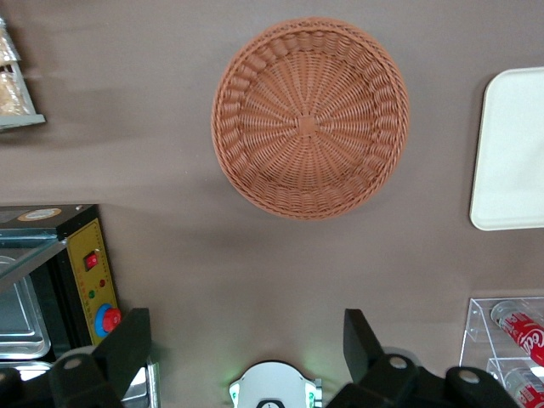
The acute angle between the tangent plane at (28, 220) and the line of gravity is 3°.
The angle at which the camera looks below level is 72°.
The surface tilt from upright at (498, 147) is 89°.
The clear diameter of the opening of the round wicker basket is 27 cm.
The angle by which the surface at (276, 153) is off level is 1°.
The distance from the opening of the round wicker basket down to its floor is 5 cm.
